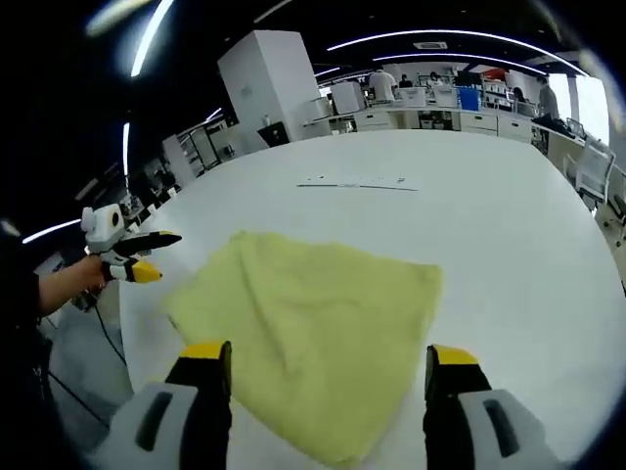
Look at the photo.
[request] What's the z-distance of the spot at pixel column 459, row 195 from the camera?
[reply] From the lens, the spot at pixel column 459, row 195 is about 29.4 cm away.
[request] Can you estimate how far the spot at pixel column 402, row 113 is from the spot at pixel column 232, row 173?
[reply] The actual distance between the spot at pixel column 232, row 173 and the spot at pixel column 402, row 113 is close to 244.0 cm.
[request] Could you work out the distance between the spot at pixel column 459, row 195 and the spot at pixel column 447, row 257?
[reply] The real-world distance between the spot at pixel column 459, row 195 and the spot at pixel column 447, row 257 is approximately 16.1 cm.
